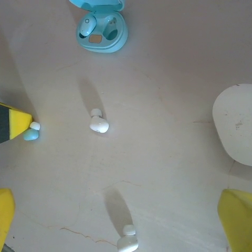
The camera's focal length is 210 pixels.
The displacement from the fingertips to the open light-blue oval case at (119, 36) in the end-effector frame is 0in to the right, 2in up and 6in forward.
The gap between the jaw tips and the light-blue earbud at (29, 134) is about 8in.
